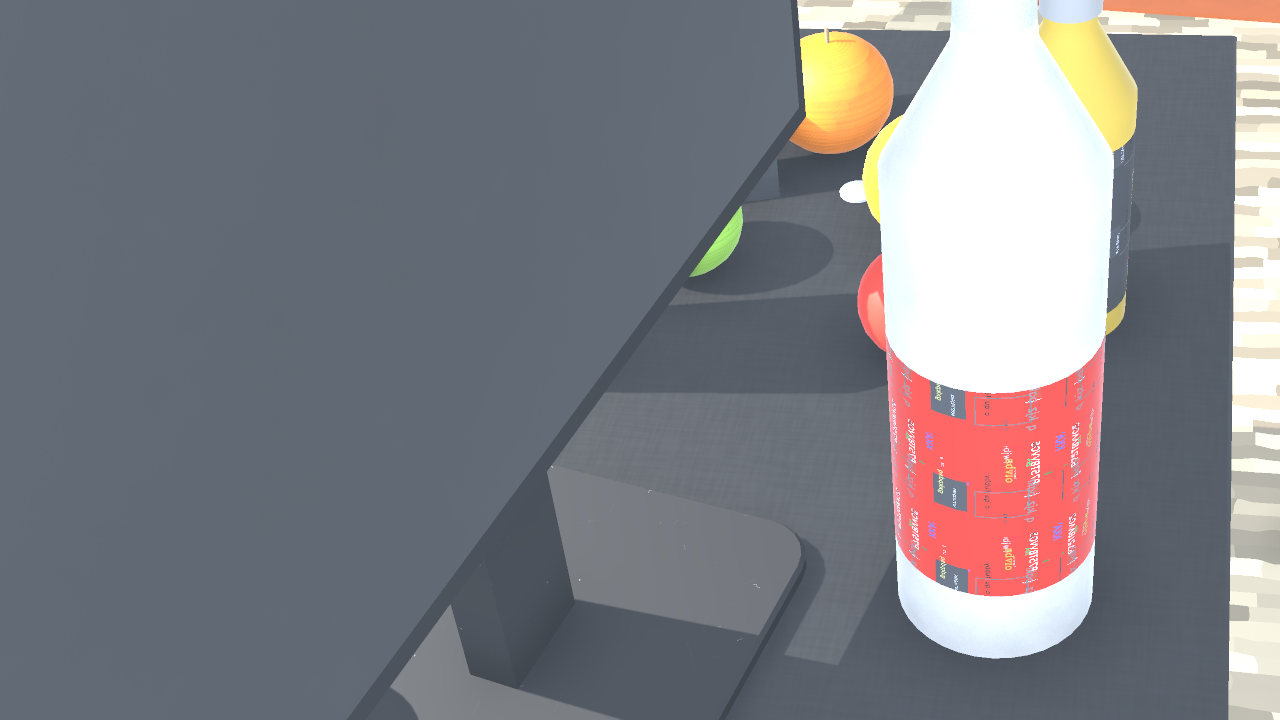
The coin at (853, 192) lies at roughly 108.1cm from the camera.
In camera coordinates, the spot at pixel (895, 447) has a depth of 76.1cm.
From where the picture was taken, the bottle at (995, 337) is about 68.0cm away.
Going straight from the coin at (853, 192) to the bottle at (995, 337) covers 41.2cm.
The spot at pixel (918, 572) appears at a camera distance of 78.8cm.
